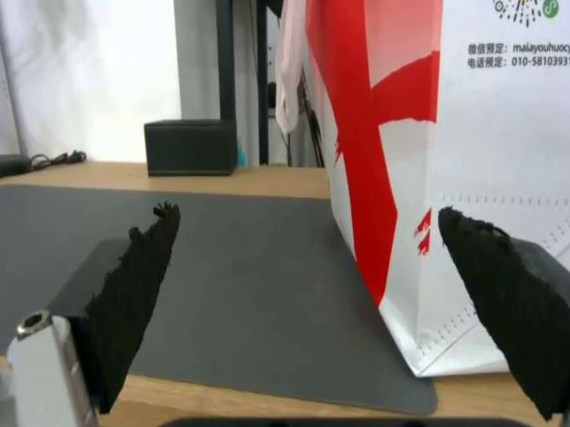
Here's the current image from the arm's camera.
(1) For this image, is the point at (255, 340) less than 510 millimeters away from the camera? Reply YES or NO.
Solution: YES.
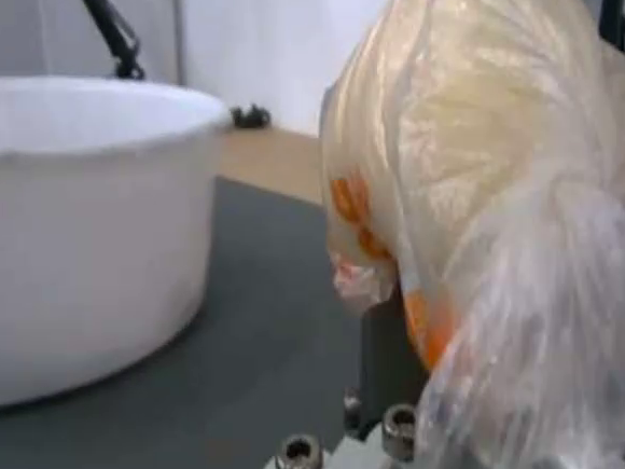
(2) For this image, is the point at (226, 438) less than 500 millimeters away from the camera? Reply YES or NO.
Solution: YES.
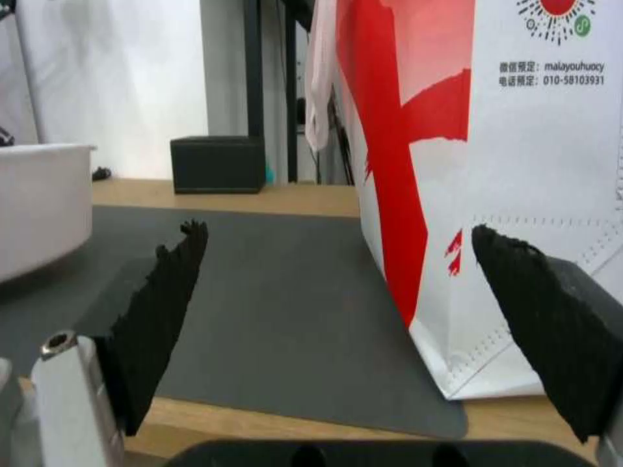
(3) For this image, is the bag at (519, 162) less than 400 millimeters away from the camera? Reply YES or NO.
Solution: YES.
